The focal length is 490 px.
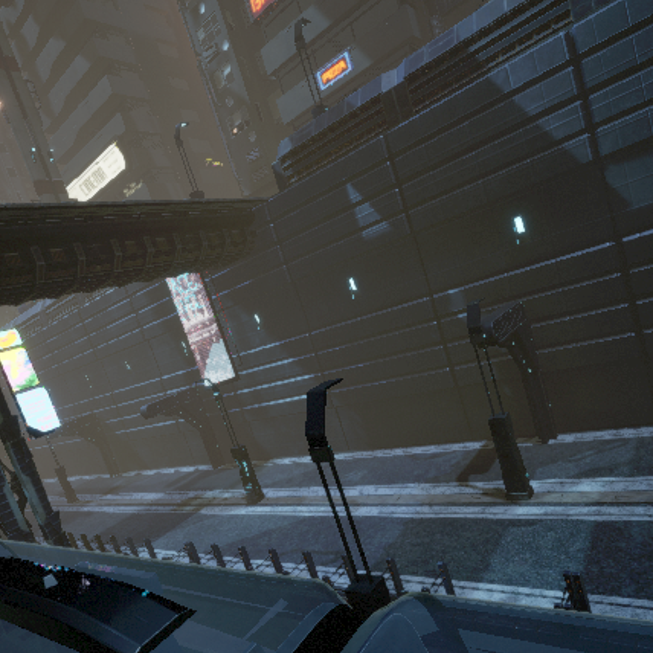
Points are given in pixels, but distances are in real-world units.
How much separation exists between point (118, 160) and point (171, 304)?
2325 cm

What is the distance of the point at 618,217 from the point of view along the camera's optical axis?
50.5 feet

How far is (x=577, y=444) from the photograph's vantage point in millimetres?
15975

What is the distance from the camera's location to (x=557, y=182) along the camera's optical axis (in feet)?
52.8

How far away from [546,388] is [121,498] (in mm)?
23612

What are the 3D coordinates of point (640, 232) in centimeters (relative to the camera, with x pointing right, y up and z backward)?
(913, 260, -1529)

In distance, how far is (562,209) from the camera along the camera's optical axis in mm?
16143

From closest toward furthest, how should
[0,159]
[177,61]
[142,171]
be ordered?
[142,171] → [177,61] → [0,159]

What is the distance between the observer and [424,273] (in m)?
19.0

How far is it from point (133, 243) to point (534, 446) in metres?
15.6

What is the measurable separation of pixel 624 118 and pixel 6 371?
733 inches

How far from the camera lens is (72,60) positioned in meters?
46.7

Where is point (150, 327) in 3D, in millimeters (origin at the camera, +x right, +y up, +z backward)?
(-10444, -193, -28535)

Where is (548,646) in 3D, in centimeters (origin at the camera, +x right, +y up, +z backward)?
(362, -523, -752)

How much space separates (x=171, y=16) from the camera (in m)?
51.0

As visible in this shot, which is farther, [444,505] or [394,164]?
[394,164]

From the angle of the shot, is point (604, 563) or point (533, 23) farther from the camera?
point (533, 23)

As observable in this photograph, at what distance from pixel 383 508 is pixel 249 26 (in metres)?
33.5

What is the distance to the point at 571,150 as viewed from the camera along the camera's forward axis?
1556cm

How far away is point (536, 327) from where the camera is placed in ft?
55.6

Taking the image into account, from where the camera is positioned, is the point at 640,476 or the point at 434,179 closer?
the point at 640,476

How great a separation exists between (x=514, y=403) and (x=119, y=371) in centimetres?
2487

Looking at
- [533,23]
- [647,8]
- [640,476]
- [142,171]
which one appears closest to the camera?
[640,476]
